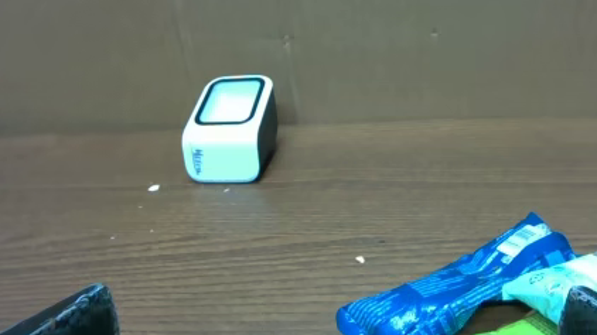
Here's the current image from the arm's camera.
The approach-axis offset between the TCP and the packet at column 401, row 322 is 139 millimetres.
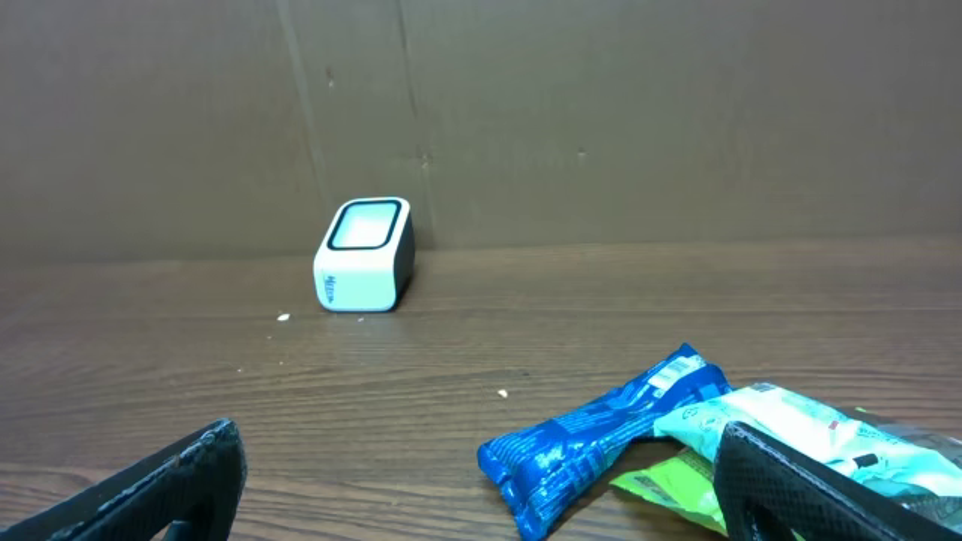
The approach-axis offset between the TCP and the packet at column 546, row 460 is 138 millimetres.
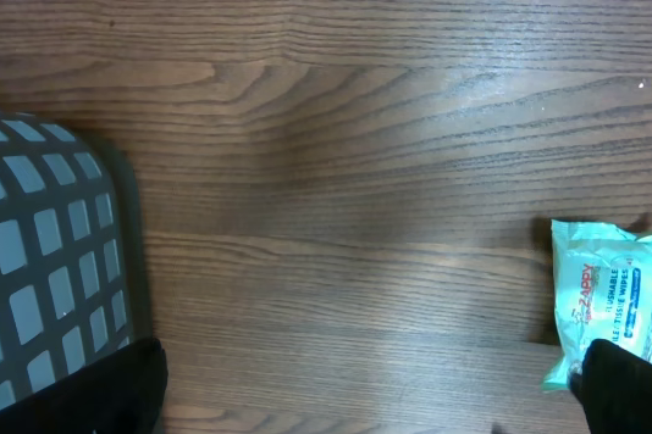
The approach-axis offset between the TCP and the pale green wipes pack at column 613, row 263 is 147 millimetres.
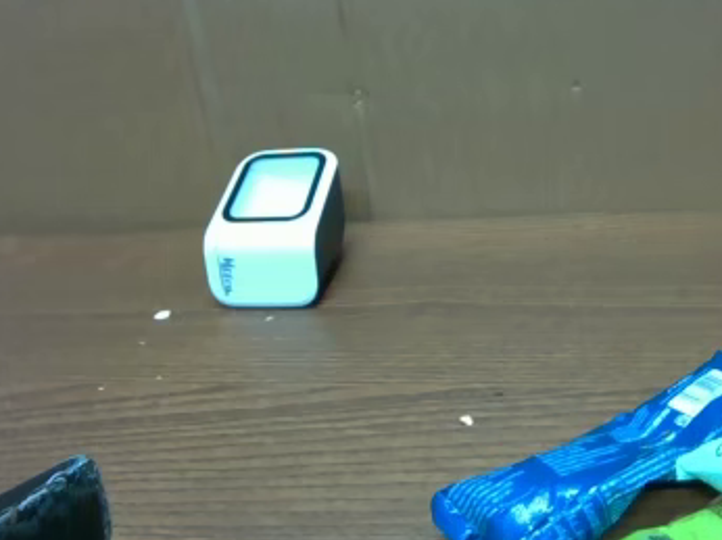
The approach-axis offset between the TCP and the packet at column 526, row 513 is 139 millimetres.
